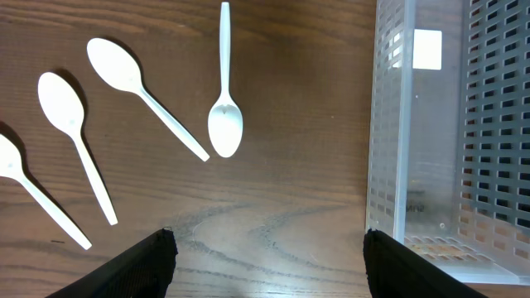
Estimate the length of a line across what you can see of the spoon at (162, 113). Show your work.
Real size: about 17.5 cm
Opposite edges: (89, 40), (207, 158)
Size in pixels = sqrt((207 - 89)^2 + (158 - 40)^2) = 167 px
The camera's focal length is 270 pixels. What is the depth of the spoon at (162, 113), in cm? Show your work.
Distance from the camera = focal length * real size / size in pixels = 270 * 17.5 / 167 = 28.3 cm
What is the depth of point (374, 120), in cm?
29.6
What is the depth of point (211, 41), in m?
0.294
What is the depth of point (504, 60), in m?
0.256
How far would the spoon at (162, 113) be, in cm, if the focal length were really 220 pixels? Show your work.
Distance from the camera = focal length * real size / size in pixels = 220 * 17.5 / 167 = 23.1 cm
